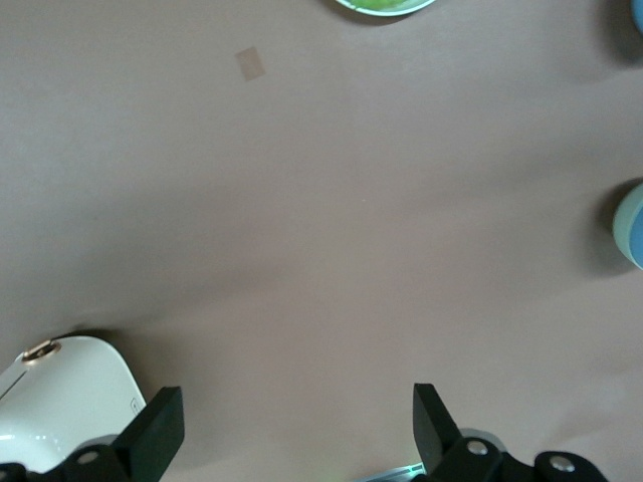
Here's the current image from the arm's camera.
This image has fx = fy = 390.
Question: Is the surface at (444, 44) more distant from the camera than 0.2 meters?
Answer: yes

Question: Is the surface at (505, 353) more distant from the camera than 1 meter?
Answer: no

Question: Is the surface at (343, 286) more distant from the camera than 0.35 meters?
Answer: yes

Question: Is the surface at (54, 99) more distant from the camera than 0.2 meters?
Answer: yes

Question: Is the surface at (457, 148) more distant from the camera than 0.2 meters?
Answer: yes

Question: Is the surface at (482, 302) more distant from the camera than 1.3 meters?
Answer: no

